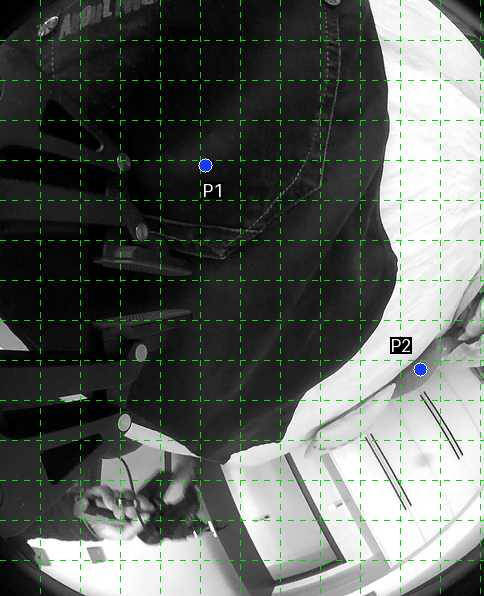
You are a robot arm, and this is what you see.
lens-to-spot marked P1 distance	8.7 centimeters
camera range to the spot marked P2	80.1 centimeters
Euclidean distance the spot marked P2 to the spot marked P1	119.2 centimeters
